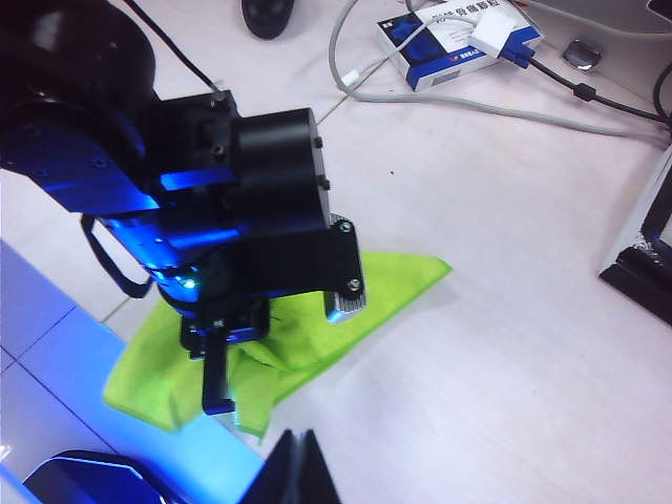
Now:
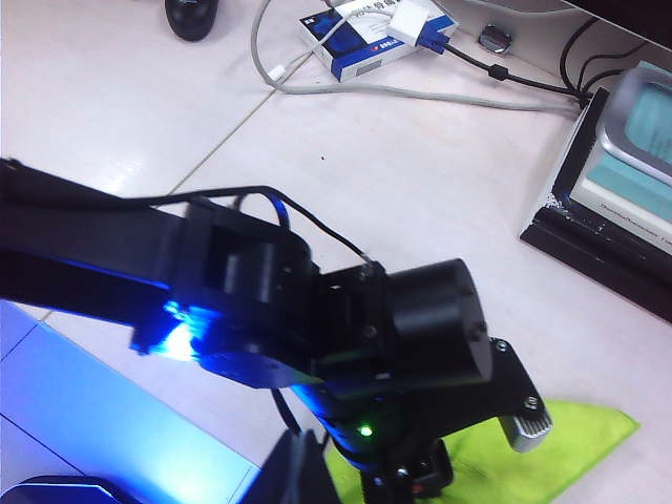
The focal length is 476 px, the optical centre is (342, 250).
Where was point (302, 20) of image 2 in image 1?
[380, 23]
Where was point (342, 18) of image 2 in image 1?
[422, 24]
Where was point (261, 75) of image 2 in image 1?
[335, 79]
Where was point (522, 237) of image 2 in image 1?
[602, 276]
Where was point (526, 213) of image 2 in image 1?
[607, 250]
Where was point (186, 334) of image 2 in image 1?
moved
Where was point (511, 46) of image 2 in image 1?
[599, 64]
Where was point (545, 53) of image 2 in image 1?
[637, 75]
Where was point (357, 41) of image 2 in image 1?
[436, 49]
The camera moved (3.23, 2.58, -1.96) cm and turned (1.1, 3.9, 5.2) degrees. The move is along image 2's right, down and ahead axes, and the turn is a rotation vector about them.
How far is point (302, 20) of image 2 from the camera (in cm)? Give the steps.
In image 1: (380, 23)
Lens distortion: small
Corrected for the turn = (380, 23) rotated by (-1.1, -3.9, -5.2) degrees = (327, 33)
Shift in x = 327 − 302 = 25 px
Pixels from centre = 327 − 342 = -15 px
Depth = (focal length × move right − pixels from centre × move ahead) / shift = (476 × 3.23 − (-15) × (-1.96)) / 25 = (1537.48 − 29.4) / 25 = 1508.08 / 25 = 60.3 cm
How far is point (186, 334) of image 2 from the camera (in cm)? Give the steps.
In image 1: it moved, so can't triangulate
Depth ≈ 19.2 cm
